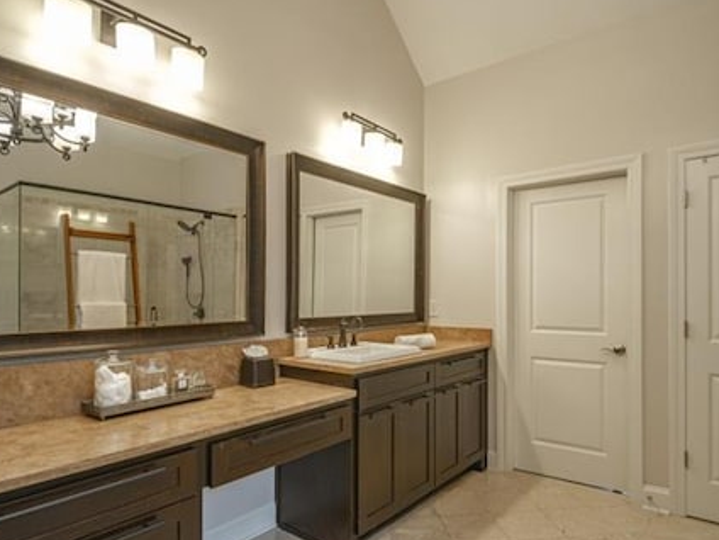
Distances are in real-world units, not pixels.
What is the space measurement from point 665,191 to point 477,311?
1424 mm

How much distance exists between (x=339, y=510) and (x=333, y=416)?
529 mm

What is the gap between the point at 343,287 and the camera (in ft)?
9.70

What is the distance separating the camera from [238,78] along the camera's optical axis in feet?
7.93

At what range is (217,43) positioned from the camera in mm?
2328

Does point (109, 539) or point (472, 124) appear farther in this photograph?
point (472, 124)

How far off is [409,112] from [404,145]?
275 millimetres

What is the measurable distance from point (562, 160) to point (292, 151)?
182 centimetres

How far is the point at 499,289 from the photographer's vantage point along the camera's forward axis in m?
3.27

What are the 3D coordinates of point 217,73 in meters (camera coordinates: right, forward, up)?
(-0.68, 2.32, 0.95)

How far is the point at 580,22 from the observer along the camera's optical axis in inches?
118

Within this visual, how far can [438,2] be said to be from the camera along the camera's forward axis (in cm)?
325

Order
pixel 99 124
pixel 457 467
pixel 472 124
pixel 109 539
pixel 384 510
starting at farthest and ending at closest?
pixel 472 124, pixel 457 467, pixel 384 510, pixel 99 124, pixel 109 539

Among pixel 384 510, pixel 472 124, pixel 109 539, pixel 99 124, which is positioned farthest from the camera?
pixel 472 124

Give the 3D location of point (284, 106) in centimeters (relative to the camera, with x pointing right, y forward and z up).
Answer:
(-41, 264, 91)

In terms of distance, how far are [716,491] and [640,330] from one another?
990 millimetres

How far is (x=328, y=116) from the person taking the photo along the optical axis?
2.90 m

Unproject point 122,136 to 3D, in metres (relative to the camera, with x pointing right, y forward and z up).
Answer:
(-0.97, 1.98, 0.54)

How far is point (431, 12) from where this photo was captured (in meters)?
3.32

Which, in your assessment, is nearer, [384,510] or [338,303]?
[384,510]

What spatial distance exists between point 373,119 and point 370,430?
212 centimetres

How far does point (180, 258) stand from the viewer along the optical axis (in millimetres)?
2142

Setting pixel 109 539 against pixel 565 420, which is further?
pixel 565 420
